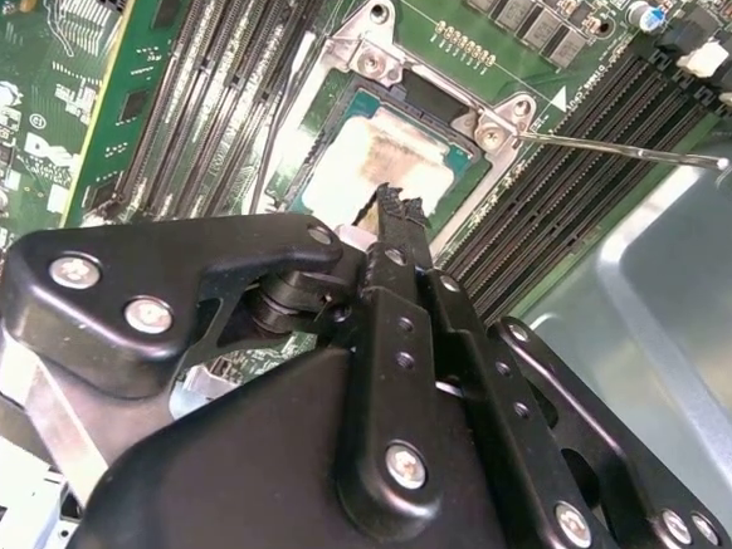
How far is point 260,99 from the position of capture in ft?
0.530

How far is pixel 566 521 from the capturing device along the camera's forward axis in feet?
0.219

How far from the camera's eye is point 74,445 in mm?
61

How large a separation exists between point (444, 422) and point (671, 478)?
0.047 metres

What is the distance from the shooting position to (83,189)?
0.487 ft

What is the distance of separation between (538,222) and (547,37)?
0.068 m

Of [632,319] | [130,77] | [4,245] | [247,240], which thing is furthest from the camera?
[4,245]

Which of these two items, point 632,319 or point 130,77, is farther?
point 632,319

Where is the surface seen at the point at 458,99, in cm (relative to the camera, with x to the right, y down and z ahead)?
(3.0, -5.7, 16.1)

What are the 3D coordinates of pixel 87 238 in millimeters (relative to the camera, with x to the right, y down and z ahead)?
(-42, -6, 75)

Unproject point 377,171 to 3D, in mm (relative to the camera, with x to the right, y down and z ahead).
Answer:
(4, -36, 172)

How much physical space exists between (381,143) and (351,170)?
0.014 metres

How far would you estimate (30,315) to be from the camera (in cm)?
6.3

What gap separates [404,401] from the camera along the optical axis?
0.074 metres

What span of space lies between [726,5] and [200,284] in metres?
0.171

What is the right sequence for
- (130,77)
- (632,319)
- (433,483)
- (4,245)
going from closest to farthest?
(433,483) → (130,77) → (632,319) → (4,245)

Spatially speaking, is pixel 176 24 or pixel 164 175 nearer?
pixel 176 24

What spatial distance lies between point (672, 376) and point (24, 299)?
0.165m

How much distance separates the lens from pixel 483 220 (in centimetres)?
19.0

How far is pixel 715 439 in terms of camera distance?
13.3 centimetres

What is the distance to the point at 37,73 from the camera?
15.7 cm

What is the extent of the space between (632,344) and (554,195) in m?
0.059

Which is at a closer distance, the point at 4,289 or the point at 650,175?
the point at 4,289
